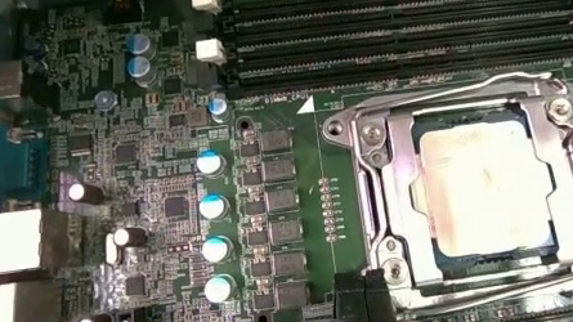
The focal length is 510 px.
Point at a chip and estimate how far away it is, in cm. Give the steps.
Location: (276, 169)
Edges: (263, 172), (294, 167)
Size in the image = sqrt((294 - 263)**2 + (172 - 167)**2) = 31 px
Physical size ~ 1.1 cm
Distance = focal length * physical size / size in the image = 510 * 1.1 / 31 = 18.1 cm
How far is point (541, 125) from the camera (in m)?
0.18
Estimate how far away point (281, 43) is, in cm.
19.4
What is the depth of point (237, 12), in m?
0.19
